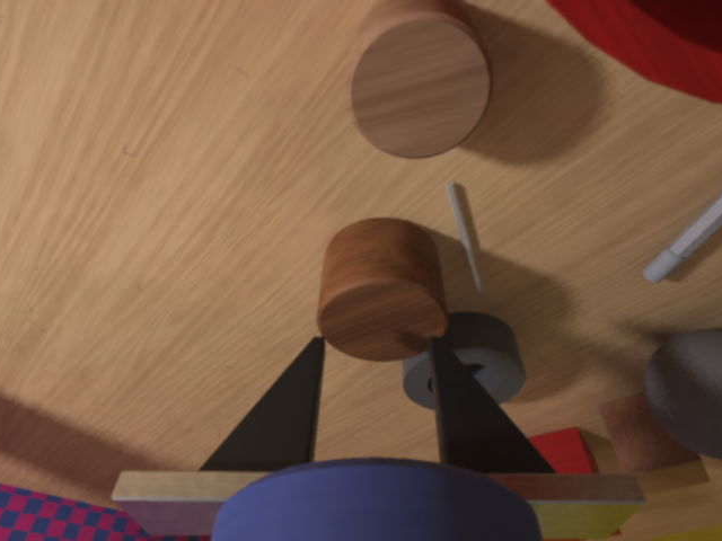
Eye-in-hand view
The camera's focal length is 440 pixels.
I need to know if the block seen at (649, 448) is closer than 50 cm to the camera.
Yes

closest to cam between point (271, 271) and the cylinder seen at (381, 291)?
The cylinder seen at (381, 291) sits closer.

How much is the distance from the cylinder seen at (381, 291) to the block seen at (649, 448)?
It's about 17.8 cm.

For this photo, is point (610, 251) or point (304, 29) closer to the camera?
Point (304, 29) is nearer the lens.

